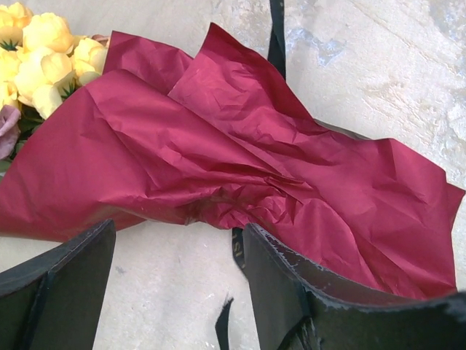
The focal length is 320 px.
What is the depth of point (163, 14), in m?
0.364
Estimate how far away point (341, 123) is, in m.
0.294
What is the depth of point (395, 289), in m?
0.209
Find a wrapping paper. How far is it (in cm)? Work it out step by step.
Location: (184, 142)
Opposite edges: (46, 120), (445, 181)
Size in pixels = √((445 - 46)² + (181 - 120)²) = 404 px
True size ≈ 29.6 cm
Distance = focal length · true size / size in pixels = 320 · 29.6 / 404 = 23.4 cm
